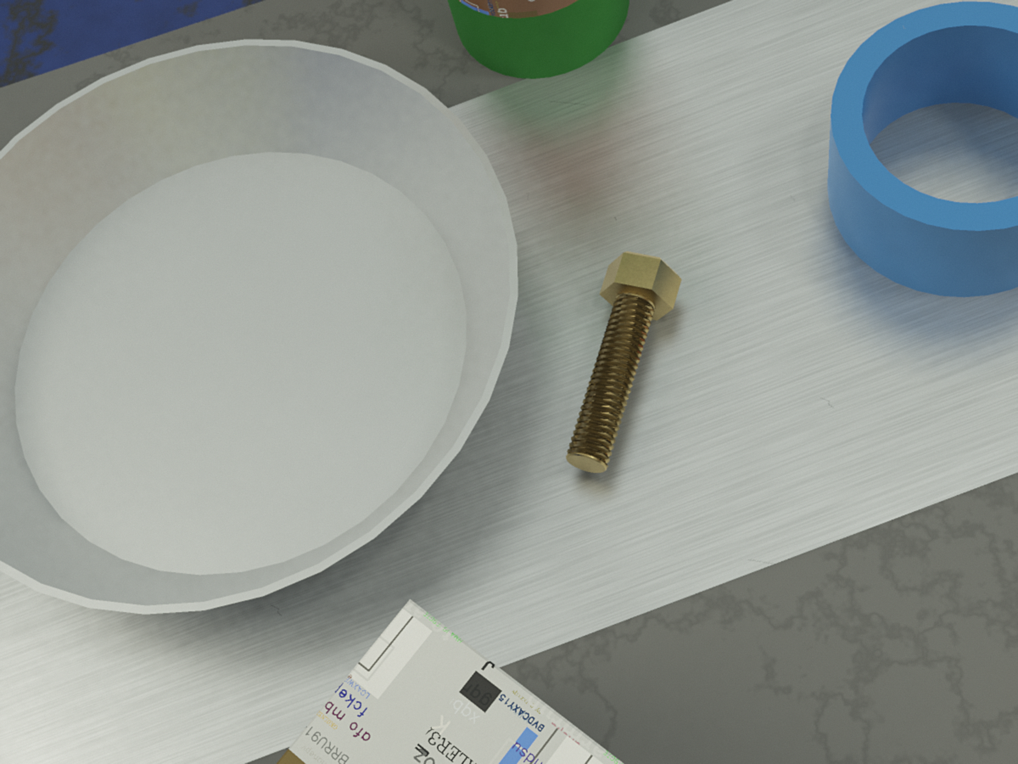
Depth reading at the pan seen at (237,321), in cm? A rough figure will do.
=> Around 60 cm
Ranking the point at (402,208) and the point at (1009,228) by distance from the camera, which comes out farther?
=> The point at (402,208)
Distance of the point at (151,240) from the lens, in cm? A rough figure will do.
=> Around 62 cm
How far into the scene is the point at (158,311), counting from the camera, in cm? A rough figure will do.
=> Around 61 cm
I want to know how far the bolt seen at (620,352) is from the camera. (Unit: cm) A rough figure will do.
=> Around 55 cm
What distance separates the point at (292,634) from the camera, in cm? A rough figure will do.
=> Around 54 cm
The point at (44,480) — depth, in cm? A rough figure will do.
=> Around 58 cm
